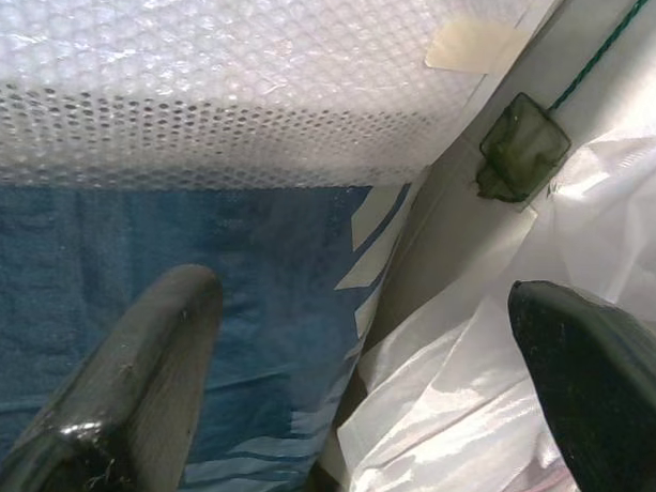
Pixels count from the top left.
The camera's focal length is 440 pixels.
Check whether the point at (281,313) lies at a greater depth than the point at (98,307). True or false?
True.

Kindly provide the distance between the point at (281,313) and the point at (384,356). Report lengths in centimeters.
23.4

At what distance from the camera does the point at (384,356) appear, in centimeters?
57.3

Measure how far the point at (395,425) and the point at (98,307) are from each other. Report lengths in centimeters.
30.3

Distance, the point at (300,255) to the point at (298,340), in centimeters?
10.2

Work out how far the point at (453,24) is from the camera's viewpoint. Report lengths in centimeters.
25.4

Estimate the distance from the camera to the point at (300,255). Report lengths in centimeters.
36.1

